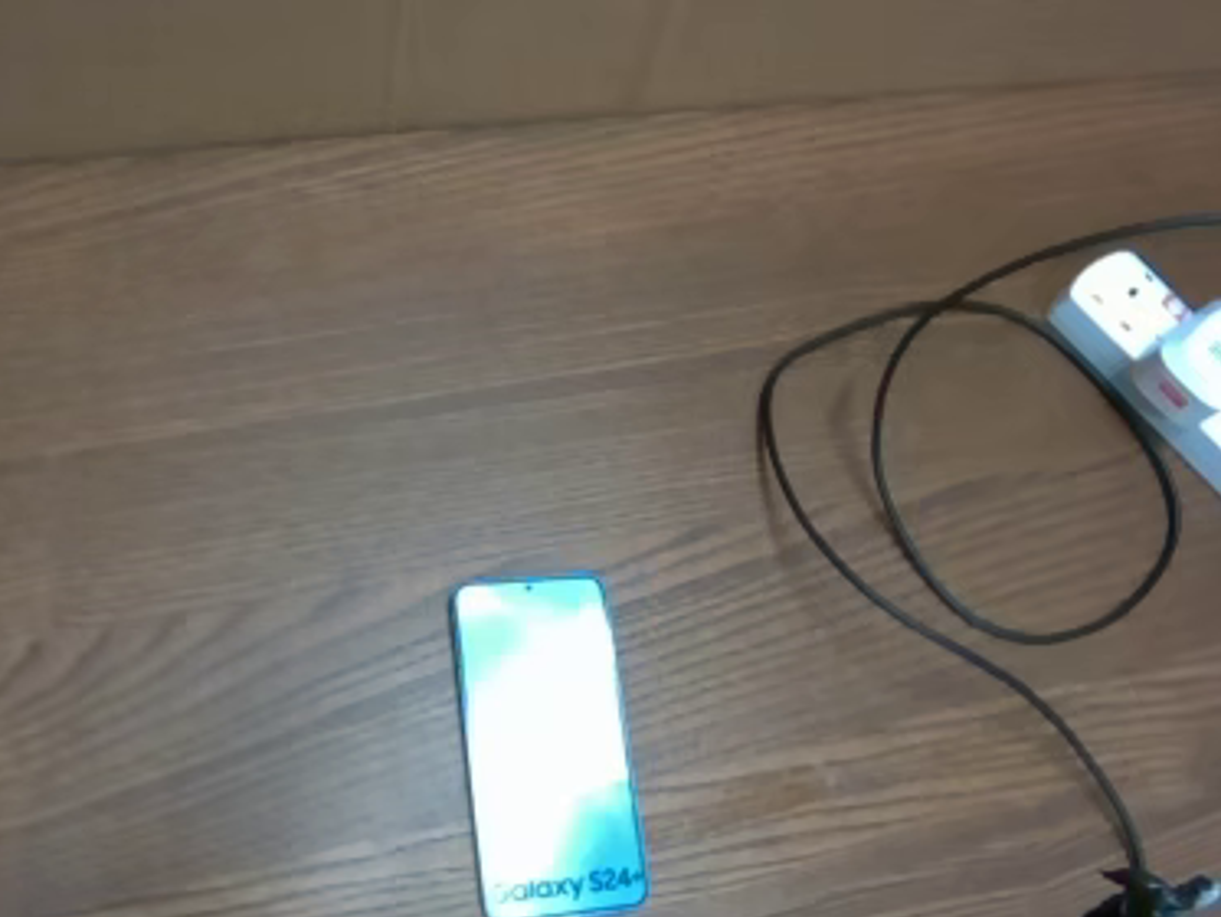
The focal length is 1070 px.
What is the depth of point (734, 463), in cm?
56.4
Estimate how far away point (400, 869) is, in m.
0.474
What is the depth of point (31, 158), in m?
0.546
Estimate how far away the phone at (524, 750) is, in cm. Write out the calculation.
Physical span: about 7.6 cm
Edge pixels: (466, 757), (625, 740)
Apparent span = sqrt((625 - 466)^2 + (757 - 740)^2) = 160 px
Depth = focal length * physical span / apparent span = 1070 * 7.6 / 160 = 50.8 cm
